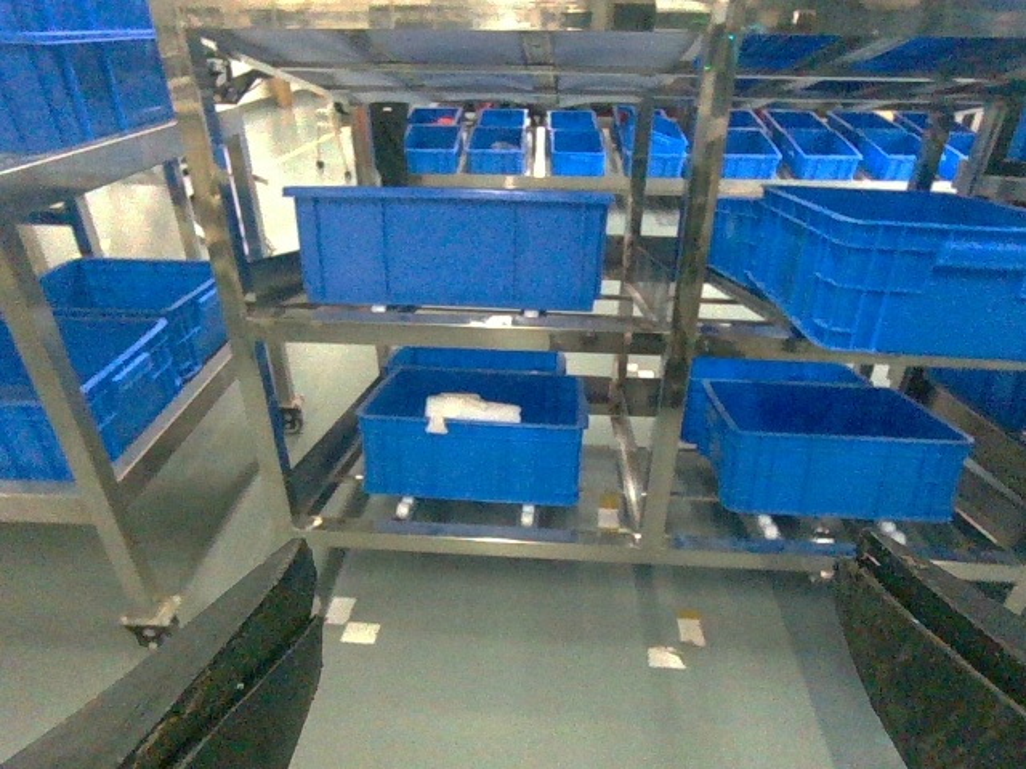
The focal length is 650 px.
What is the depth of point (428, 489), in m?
1.23
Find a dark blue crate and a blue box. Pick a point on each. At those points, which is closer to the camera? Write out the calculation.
Dark blue crate: at (525, 463), depth ≈ 119.3 cm
Blue box: at (507, 249), depth ≈ 93.7 cm
Compare the depths: 93.7 < 119.3
Answer: blue box
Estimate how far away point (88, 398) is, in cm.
105.2
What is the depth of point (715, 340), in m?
0.92
